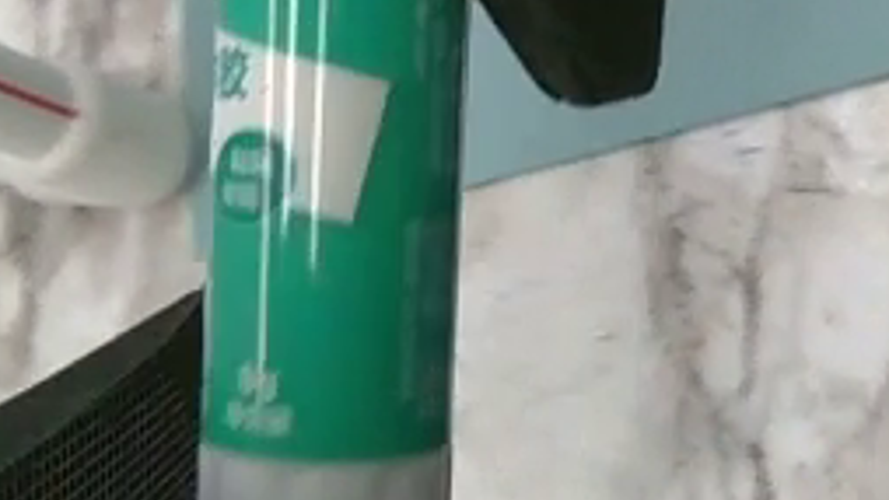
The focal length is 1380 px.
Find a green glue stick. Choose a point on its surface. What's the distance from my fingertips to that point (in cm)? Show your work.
Where the fingertips would meet: pixel (583, 327), depth ≈ 14.9 cm
Green glue stick: pixel (327, 470), depth ≈ 9.8 cm
Forward = object depth - fingertip depth = 9.8 - 14.9 = -5.1 cm
Right of the fingertips ≈ -1.6 cm
Down from the fingertips ≈ 0.4 cm
Straight-line distance = sqrt(forward^2 + right^2 + down^2) = sqrt((-5.1)^2 + (-1.6)^2 + 0.4^2) = 5.4 cm
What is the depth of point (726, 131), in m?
0.339
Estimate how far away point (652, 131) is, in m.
0.344
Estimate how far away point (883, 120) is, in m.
0.326
